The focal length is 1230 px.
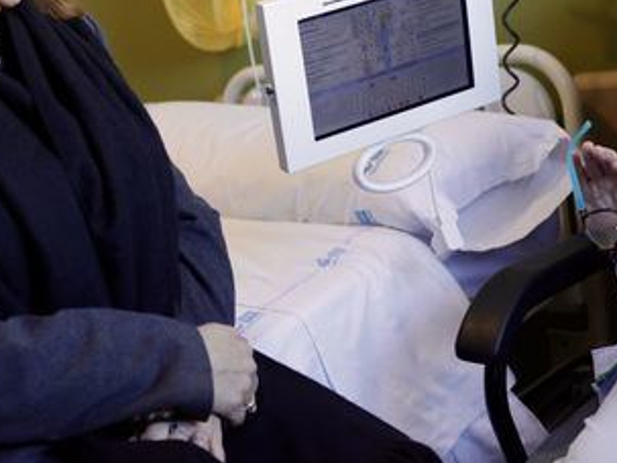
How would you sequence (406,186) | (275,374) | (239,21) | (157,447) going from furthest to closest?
(239,21) → (406,186) → (275,374) → (157,447)

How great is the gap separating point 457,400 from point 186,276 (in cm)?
49

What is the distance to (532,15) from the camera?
2.22m

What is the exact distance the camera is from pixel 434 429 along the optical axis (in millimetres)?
1838

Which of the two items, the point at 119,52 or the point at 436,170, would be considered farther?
the point at 119,52

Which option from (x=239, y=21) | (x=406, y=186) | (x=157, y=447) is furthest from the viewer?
(x=239, y=21)

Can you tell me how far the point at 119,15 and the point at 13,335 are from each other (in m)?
1.89

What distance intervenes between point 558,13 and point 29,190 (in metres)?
1.18

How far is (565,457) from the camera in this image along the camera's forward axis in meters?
1.45

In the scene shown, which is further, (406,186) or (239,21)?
(239,21)

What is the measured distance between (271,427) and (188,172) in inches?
36.5

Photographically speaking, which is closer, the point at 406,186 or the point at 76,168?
the point at 76,168

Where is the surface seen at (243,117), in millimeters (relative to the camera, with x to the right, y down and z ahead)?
(-128, -224, 2395)

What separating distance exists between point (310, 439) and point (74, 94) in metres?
0.50

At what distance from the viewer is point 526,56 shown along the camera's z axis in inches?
85.9

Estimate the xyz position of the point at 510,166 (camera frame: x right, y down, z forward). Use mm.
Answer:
(337, -109, 2046)

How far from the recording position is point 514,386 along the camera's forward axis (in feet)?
6.59

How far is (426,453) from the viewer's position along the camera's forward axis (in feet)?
5.02

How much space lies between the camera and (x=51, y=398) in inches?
50.9

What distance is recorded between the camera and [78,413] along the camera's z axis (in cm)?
131

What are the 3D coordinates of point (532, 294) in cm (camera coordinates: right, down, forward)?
(27, 8, 150)

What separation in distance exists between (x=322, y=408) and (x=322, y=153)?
0.35 metres

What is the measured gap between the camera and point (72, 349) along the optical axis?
1312mm
